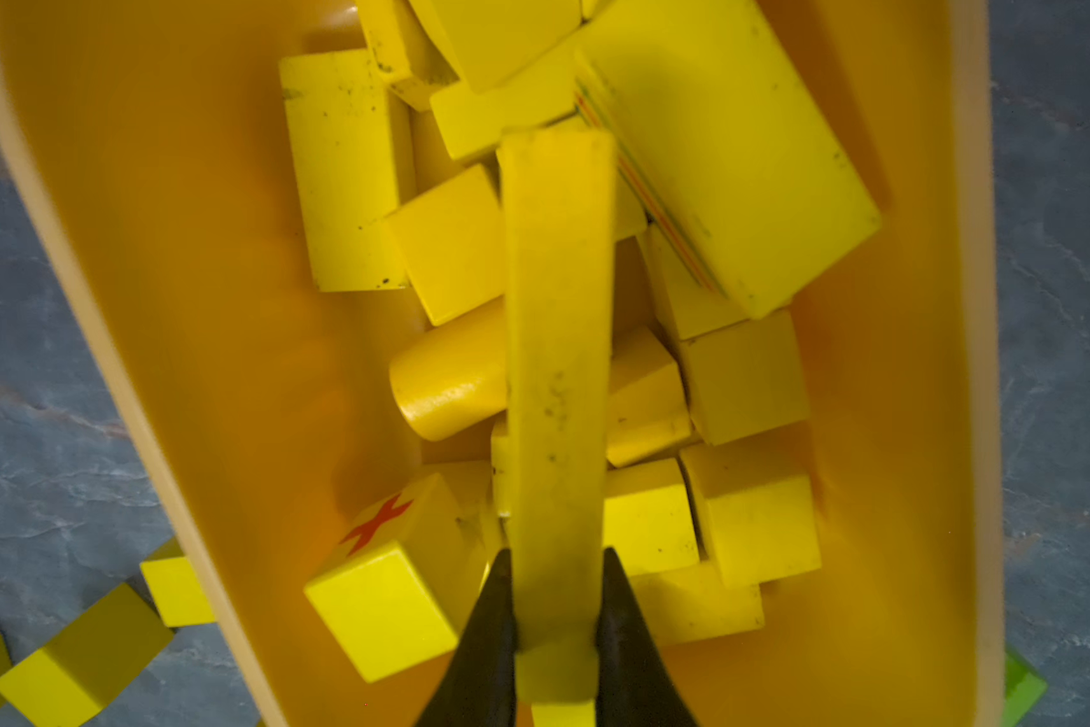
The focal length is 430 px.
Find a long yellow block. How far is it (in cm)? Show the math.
Pixel: (552, 603)
Edge pixels: (508, 417), (605, 415)
Size in the image = √((605 - 508)² + (417 - 415)²) = 97 px
True size ≈ 1.5 cm
Distance = focal length × true size / size in the image = 430 × 1.5 / 97 = 6.6 cm
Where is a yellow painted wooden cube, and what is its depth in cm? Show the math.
Pixel: (751, 492)
Edge pixels: (698, 521), (811, 493)
Size in the image = √((811 - 698)² + (521 - 493)²) = 116 px
True size ≈ 3.1 cm
Distance = focal length × true size / size in the image = 430 × 3.1 / 116 = 11.5 cm
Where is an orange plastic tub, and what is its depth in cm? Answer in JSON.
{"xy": [123, 60], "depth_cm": 8.7}
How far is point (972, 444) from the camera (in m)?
0.08
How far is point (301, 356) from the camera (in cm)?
12.3
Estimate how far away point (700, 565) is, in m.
0.14
